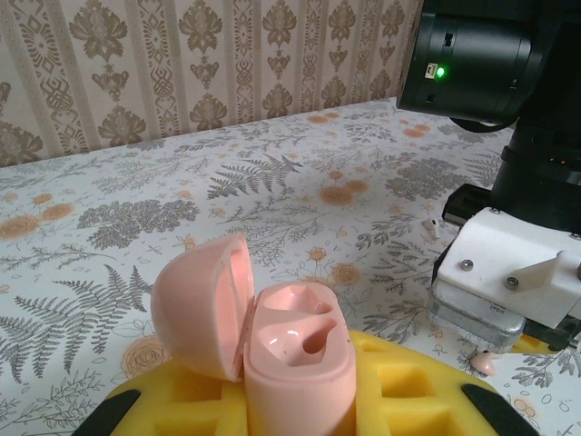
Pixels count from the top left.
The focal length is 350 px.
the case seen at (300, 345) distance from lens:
2.9 inches.
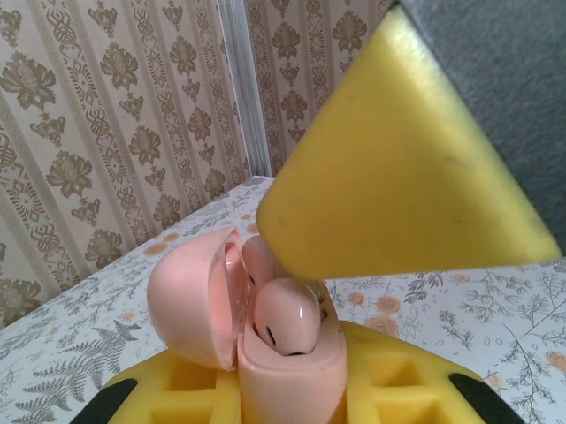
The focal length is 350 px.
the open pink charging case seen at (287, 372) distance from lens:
2.2 inches.
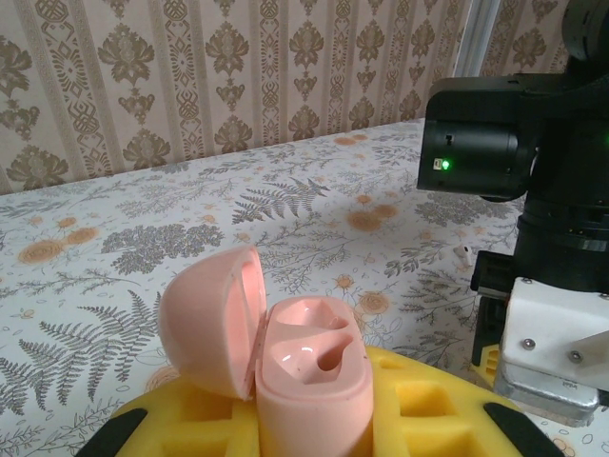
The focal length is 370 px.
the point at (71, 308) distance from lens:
13.1 inches.
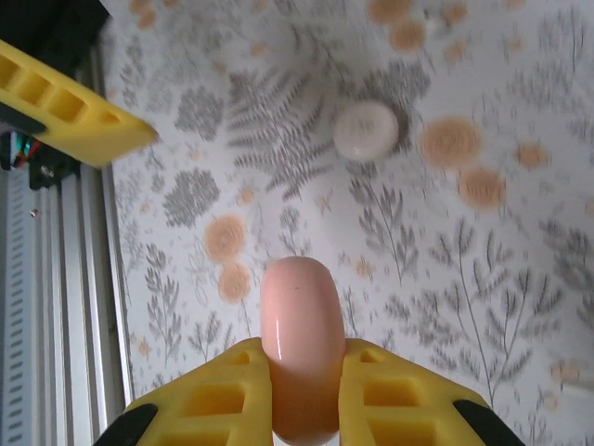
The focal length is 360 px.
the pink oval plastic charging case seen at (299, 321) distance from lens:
3.2 inches.
